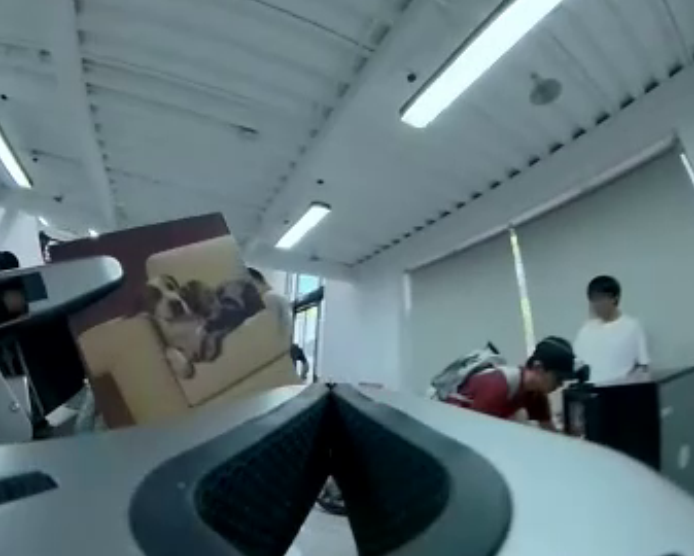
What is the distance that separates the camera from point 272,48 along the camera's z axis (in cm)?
150.6

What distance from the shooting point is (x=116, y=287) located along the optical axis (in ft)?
0.656

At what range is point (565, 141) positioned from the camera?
2.251 meters

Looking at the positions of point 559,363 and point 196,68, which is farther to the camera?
point 196,68

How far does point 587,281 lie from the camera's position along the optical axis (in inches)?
94.27

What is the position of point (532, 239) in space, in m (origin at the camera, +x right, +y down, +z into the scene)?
(1.847, -0.333, 2.848)

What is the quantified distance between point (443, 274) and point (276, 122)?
267.7 centimetres

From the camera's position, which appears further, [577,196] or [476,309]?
[476,309]

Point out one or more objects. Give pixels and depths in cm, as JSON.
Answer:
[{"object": "book", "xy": [182, 316], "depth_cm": 23.3}]

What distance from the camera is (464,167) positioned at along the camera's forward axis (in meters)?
2.684

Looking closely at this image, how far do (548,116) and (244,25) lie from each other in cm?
229.2

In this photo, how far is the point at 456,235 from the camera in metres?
3.478

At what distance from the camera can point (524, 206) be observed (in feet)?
8.935

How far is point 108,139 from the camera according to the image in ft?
7.094

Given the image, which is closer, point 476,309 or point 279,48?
point 279,48

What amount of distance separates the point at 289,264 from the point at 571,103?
12.830 ft

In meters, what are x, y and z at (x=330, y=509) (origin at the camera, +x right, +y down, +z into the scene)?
(-0.110, 1.863, 2.257)

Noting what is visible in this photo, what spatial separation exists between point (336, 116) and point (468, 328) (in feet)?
8.768
